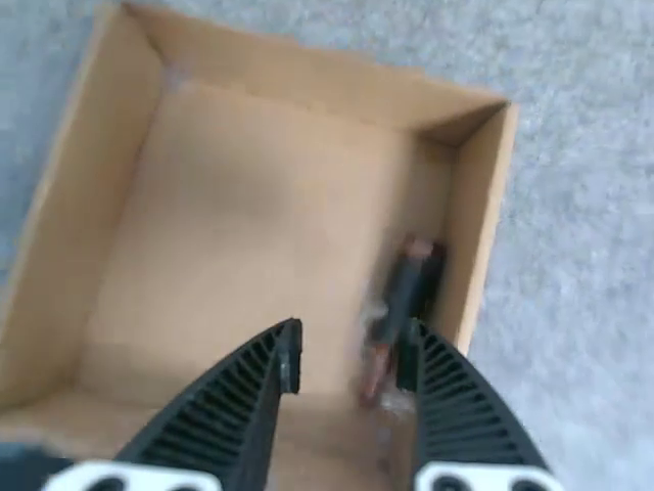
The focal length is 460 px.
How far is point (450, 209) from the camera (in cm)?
20.9
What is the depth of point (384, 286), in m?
0.210
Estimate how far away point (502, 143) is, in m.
0.167
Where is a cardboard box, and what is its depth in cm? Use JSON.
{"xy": [237, 178], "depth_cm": 21.2}
